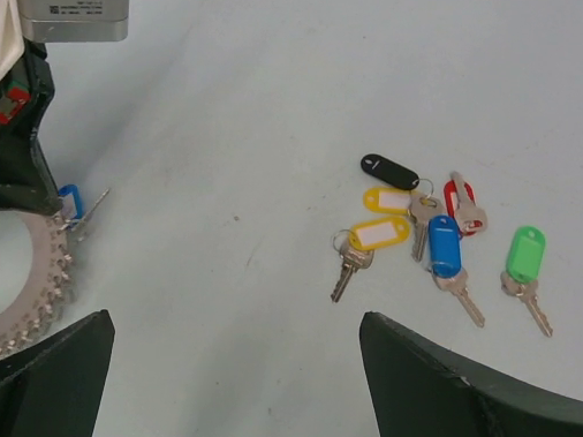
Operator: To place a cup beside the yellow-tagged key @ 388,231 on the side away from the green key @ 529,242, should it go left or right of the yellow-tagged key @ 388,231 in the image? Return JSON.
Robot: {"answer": "left"}
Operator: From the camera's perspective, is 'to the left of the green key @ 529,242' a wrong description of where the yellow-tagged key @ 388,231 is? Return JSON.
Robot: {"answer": "no"}
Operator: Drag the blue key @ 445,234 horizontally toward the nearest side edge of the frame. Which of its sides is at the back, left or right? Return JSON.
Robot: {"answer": "left"}
